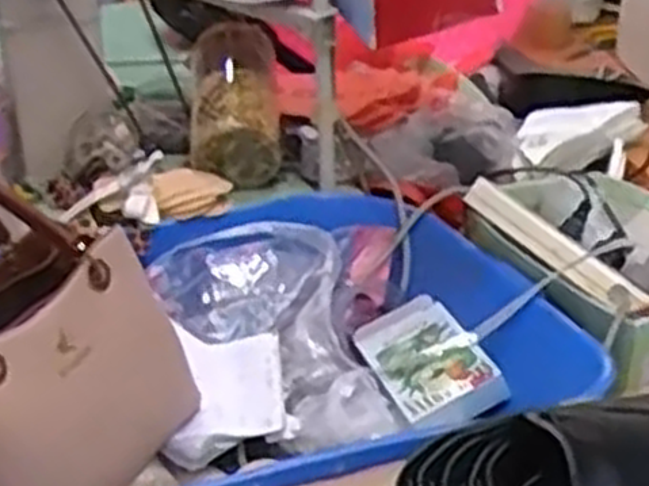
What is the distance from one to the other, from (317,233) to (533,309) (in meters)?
0.256

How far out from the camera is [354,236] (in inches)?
43.05

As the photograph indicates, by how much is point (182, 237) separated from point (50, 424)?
0.331m

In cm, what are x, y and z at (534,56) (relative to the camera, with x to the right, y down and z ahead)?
(32.0, -28.5, 165.4)

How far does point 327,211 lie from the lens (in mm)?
1153

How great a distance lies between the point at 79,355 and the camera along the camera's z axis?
2.575ft

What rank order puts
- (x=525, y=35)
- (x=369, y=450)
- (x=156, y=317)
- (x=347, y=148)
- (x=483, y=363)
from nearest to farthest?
(x=369, y=450) < (x=156, y=317) < (x=483, y=363) < (x=347, y=148) < (x=525, y=35)

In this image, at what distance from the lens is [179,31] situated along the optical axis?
163.8 cm

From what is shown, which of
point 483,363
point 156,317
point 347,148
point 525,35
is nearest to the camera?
point 156,317

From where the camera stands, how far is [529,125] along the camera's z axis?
1.383m

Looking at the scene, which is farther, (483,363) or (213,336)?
(213,336)

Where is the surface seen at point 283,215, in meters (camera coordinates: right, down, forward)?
(-0.043, -0.029, 1.133)

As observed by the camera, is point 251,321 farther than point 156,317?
Yes

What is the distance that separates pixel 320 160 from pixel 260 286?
0.190 meters

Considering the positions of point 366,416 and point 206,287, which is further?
point 206,287

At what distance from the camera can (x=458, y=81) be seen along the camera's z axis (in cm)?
147.8

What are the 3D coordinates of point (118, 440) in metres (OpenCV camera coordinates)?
(-0.160, 0.154, 0.815)

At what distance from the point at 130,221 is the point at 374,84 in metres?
0.472

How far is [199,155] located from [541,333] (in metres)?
0.427

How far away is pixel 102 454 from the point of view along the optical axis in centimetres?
81.2

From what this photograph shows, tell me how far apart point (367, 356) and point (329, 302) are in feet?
0.230

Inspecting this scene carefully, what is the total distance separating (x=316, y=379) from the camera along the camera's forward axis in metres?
0.964

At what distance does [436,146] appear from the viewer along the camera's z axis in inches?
48.24
